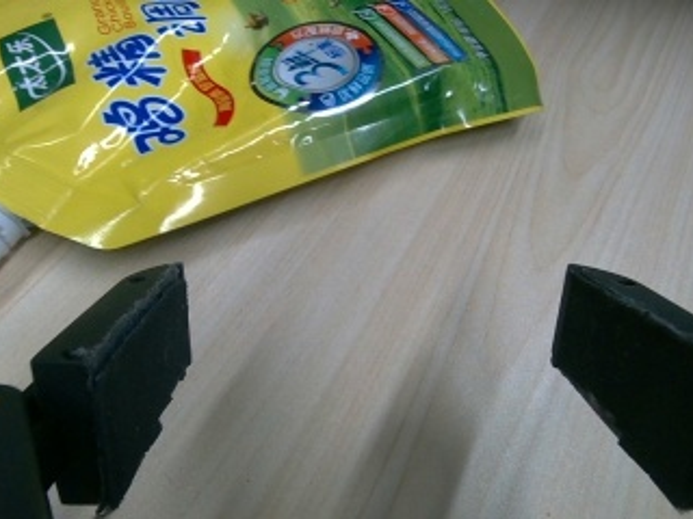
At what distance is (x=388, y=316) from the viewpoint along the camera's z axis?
0.134 meters

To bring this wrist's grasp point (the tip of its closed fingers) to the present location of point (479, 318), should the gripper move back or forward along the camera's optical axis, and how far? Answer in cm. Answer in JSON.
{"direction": "forward", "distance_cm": 2.3}

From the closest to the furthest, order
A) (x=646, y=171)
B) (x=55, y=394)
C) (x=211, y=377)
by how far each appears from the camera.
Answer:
1. (x=55, y=394)
2. (x=211, y=377)
3. (x=646, y=171)

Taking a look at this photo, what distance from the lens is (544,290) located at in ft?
0.471

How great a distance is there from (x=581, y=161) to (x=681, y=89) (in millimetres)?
69

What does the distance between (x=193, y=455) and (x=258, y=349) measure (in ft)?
0.098

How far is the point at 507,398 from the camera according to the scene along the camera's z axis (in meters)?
0.126

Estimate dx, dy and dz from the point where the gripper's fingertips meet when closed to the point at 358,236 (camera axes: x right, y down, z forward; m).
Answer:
(-0.002, -0.015, 0.032)

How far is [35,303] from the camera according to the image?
0.124m

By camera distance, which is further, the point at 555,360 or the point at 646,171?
the point at 646,171

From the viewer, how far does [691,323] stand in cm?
7.2

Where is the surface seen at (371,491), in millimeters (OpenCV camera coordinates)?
(6, 55, 112)

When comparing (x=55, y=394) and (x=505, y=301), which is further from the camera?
(x=505, y=301)

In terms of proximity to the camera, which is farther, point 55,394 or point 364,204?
point 364,204

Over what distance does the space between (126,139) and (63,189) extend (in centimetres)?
2.2

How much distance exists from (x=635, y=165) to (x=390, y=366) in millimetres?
121

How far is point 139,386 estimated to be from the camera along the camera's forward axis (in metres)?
0.070

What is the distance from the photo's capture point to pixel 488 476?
0.116 meters

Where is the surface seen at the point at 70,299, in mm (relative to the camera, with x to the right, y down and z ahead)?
(-75, 11, 125)

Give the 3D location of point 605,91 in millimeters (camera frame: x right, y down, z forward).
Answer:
(104, -67, 191)

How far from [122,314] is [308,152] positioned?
3.44 inches

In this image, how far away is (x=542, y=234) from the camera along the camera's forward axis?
6.04 inches

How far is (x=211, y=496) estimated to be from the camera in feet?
0.352

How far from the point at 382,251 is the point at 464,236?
0.028 meters

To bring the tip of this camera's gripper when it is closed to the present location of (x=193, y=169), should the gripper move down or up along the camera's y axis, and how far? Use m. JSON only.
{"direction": "up", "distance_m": 0.033}

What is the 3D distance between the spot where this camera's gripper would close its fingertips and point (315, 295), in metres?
0.025

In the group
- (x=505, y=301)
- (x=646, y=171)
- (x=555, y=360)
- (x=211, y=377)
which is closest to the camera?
(x=555, y=360)
